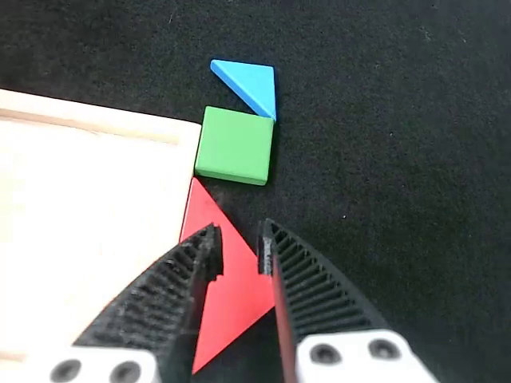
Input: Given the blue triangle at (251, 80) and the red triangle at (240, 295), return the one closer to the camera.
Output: The red triangle is in front.
